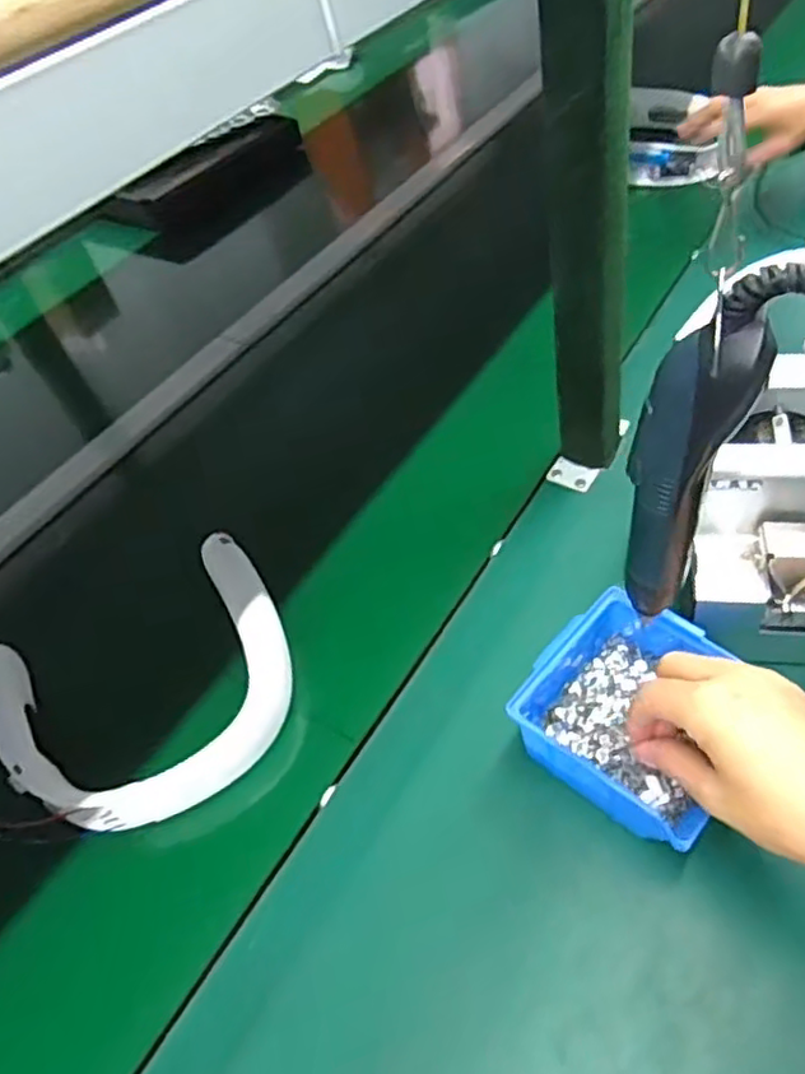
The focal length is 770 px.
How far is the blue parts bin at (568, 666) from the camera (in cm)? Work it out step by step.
Opposite edges: (519, 686), (708, 821)
Physical size ≈ 15.2 cm
Apparent size = sqrt((708 - 519)^2 + (821 - 686)^2) = 232 px
Distance from the camera = focal length * physical size / apparent size = 770 * 15.2 / 232 = 50.4 cm
